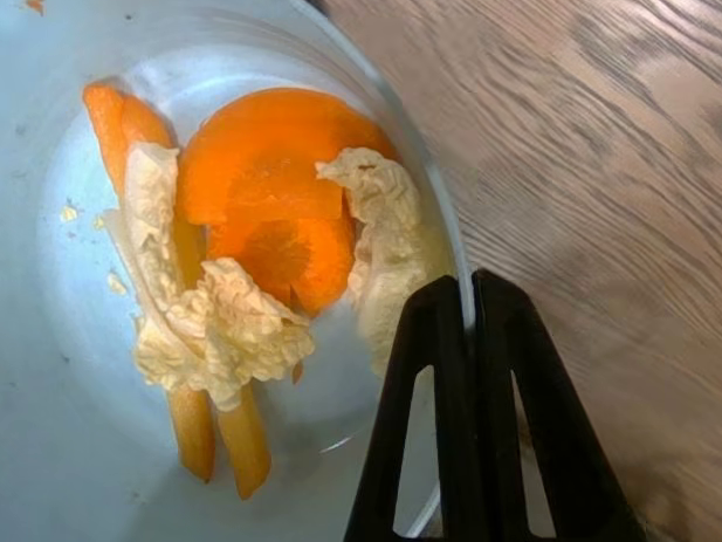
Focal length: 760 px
the spot at (665, 358) distance from viewpoint ... 60.2 cm.
measured distance the scraps located at (252, 267) to the spot at (342, 388) ... 3.4 cm.
the spot at (665, 358) / the spot at (370, 142) distance ... 52.5 cm.
